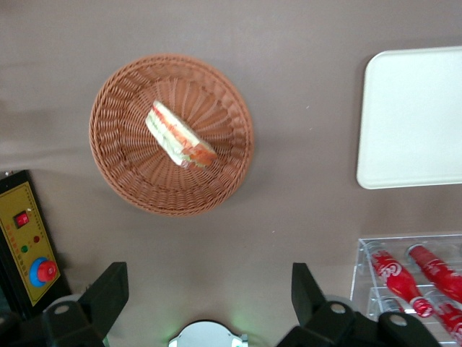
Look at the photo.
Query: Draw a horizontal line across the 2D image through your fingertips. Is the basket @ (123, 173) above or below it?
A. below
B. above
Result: B
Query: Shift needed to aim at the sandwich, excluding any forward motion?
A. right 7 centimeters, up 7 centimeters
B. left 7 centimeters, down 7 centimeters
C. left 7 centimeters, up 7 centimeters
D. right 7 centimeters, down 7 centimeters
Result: C
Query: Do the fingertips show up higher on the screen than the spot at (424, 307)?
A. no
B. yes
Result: B
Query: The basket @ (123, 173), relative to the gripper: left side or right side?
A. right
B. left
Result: B
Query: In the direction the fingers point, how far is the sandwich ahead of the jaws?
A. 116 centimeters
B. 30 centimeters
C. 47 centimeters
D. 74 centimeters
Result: B
